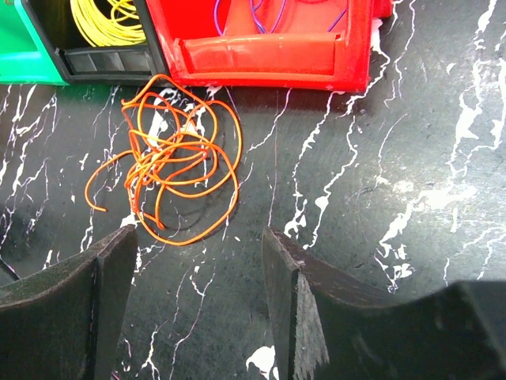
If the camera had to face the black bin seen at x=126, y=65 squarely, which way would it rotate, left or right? left
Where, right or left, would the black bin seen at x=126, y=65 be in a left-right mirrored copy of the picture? right
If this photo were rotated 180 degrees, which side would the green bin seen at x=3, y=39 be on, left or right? right
